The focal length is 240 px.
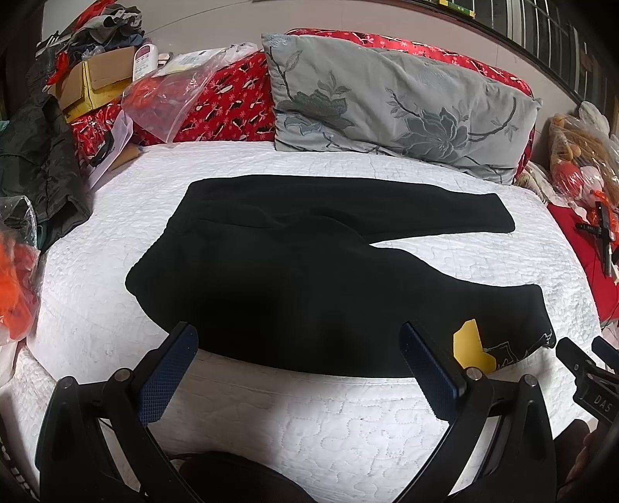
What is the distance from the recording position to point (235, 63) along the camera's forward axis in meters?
0.470

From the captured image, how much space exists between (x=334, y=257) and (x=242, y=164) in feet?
0.895

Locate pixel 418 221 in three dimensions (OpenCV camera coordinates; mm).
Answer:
(155, -44, 284)

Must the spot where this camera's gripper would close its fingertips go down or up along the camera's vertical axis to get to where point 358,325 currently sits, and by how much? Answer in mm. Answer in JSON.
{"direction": "down", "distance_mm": 26}

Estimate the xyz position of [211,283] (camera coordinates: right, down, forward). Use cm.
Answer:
(-8.4, 2.7, 21.4)

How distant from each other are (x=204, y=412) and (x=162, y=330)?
8.8cm

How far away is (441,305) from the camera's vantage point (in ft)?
0.676

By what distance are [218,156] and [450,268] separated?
0.461m

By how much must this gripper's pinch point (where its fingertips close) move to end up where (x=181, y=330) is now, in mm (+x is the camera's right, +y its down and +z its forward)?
(-50, -2, -40)

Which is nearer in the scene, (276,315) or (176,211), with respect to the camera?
(276,315)

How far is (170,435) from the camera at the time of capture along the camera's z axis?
0.134 meters

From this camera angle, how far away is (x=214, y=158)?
438 mm

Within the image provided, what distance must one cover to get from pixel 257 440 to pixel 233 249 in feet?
0.598

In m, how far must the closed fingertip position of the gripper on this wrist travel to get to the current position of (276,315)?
0.075

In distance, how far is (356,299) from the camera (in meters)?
0.210

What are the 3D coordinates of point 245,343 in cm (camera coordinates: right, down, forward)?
(-4.5, 7.4, 18.7)

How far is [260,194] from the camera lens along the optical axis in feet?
1.003

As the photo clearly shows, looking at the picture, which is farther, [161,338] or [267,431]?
[161,338]

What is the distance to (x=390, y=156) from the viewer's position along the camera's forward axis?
44.8cm

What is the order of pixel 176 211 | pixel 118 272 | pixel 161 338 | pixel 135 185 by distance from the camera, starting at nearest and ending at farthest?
pixel 161 338, pixel 118 272, pixel 176 211, pixel 135 185

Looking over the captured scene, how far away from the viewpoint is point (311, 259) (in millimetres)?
232

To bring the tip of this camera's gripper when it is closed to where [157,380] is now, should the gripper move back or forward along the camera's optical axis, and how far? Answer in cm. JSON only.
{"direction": "back", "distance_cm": 6.6}

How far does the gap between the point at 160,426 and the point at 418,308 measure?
0.850 ft

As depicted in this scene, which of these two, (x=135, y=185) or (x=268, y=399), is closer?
(x=268, y=399)

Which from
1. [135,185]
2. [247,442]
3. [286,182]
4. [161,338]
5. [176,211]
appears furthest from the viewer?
[135,185]

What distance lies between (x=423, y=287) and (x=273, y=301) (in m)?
0.148

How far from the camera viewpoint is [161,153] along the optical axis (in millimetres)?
498
